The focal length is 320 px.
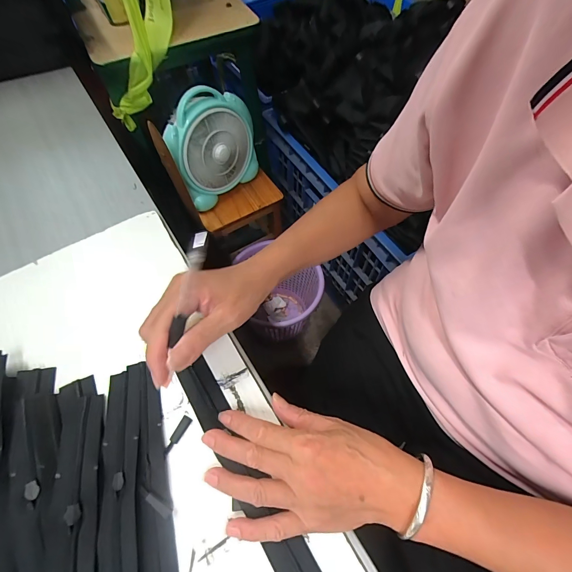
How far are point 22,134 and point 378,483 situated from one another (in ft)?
2.207

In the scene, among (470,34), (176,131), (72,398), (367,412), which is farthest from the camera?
(176,131)

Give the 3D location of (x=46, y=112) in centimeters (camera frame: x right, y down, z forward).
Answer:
(-39.2, -28.3, 52.0)

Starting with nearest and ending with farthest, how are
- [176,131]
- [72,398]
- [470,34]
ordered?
[470,34] < [72,398] < [176,131]

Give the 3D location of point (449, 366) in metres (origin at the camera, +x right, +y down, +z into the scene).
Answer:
(0.166, 0.081, 0.321)

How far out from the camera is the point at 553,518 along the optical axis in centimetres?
24.7

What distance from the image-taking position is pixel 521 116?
0.601 ft

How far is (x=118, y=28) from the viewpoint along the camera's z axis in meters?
0.622

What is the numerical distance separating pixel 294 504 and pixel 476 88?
0.315 meters

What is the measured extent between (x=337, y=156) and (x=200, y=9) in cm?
43.4

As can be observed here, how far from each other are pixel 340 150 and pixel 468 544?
0.805 m

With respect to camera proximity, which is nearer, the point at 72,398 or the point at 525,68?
the point at 525,68

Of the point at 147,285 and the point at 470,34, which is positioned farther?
the point at 147,285

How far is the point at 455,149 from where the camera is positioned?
22.3cm

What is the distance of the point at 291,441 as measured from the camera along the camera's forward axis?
0.253 m

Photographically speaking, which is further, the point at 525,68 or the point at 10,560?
the point at 10,560

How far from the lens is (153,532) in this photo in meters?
0.252

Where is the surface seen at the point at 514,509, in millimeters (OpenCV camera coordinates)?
(179, 175, 249)

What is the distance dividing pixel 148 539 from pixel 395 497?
0.639 ft

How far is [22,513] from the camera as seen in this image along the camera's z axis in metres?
0.249

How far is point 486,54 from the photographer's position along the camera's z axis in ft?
0.602

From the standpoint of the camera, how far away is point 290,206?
1.082m

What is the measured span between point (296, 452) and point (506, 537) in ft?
0.533
